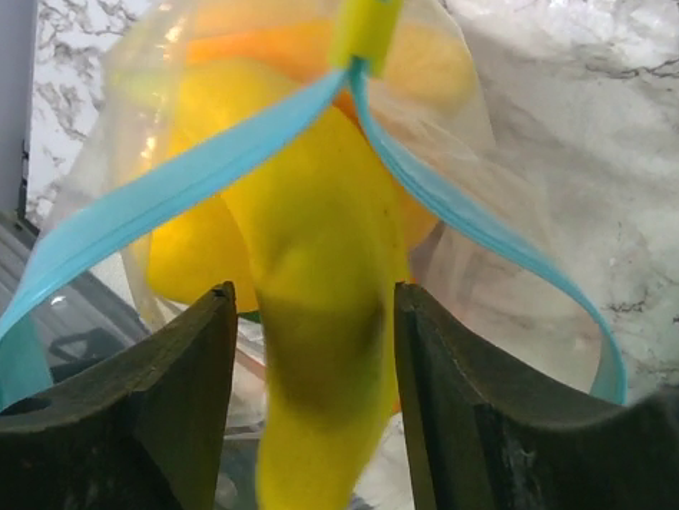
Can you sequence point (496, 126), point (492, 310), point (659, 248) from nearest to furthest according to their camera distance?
point (659, 248) < point (496, 126) < point (492, 310)

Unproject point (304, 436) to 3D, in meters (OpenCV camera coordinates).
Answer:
(-0.010, 0.050, 0.158)

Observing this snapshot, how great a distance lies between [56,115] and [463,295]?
1.272 ft

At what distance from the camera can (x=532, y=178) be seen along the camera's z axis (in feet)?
0.864

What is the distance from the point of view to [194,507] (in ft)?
0.360

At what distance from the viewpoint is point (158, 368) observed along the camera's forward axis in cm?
9.1

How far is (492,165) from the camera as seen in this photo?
271 mm

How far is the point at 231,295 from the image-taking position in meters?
0.145

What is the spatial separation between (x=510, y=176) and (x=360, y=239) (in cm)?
14.6

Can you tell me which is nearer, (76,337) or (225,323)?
(225,323)

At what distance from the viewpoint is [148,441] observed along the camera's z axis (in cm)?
8.3

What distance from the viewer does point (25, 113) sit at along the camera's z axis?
55.0cm

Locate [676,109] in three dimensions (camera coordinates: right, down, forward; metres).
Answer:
(0.137, -0.059, 0.224)

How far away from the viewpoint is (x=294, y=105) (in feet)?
0.376

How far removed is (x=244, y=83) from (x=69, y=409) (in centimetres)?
10.1

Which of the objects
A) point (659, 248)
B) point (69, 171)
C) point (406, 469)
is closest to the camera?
point (659, 248)

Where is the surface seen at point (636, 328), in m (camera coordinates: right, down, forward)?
(0.134, 0.033, 0.254)

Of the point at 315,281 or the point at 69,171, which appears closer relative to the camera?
the point at 315,281

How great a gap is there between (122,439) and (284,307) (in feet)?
0.250

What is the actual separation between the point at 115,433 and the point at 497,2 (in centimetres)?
24.9

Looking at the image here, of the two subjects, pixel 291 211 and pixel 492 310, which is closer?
pixel 291 211

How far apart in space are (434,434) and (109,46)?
0.418 meters

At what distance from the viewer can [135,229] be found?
10.3 cm
